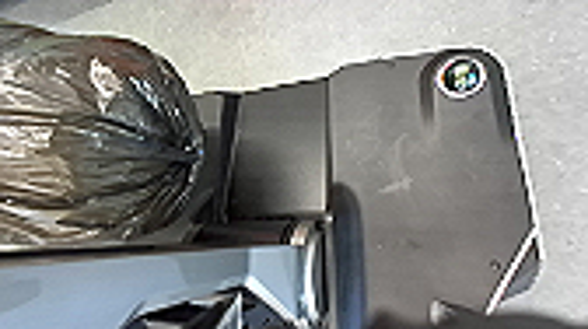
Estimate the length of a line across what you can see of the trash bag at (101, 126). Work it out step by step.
Actual span ≈ 19.5 cm
Edges: (101, 36), (101, 236)
Span in the image = 236 − 36 = 200 px
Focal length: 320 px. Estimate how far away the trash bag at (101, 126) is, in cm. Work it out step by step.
Distance from the camera = focal length × actual span / span in the image = 320 × 19.5 / 200 = 31.2 cm
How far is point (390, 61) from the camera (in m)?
0.439
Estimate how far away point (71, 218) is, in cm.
28.6
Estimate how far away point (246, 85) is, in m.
0.839
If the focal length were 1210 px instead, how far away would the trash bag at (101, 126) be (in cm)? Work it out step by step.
Distance from the camera = focal length × actual span / span in the image = 1210 × 19.5 / 200 = 118.0 cm
